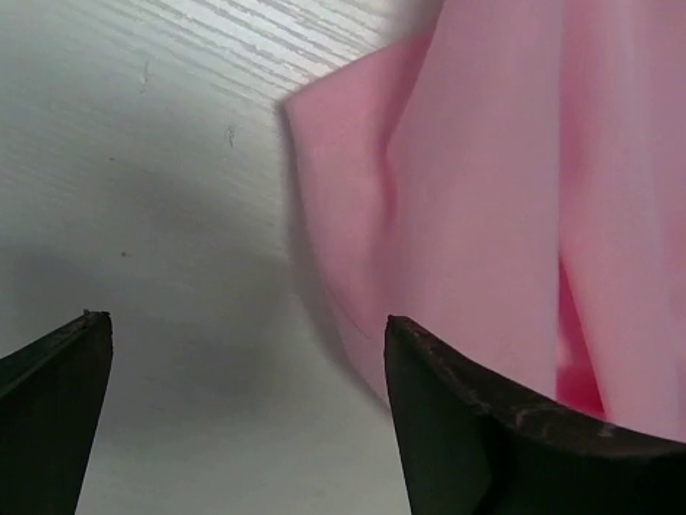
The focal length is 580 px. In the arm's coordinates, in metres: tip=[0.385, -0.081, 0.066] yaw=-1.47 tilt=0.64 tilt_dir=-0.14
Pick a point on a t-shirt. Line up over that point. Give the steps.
T-shirt: at (540, 183)
Going straight down, the gripper lands at: (225, 273)
Gap right in the picture ≈ 0.086 m
Gap up in the picture ≈ 0.034 m
Picture right, in the arm's axes = (cos(yaw), sin(yaw)) = (cos(-1.47), sin(-1.47)) = (0.101, -0.995)
Picture up, in the arm's axes = (-sin(yaw), cos(yaw)) = (0.995, 0.101)
Move = gap right × picture right + gap up × picture up = 0.086 × (0.101, -0.995) + 0.034 × (0.995, 0.101) = (0.043, -0.082) m
Goal = tip + move = (0.385, -0.081) + (0.043, -0.082) = (0.428, -0.163) m
Distance to move = √(0.043² + (-0.082)²) = 0.093 m
Already lined up (within 0.02 m)? 0.093 ≥ 0.02, so no
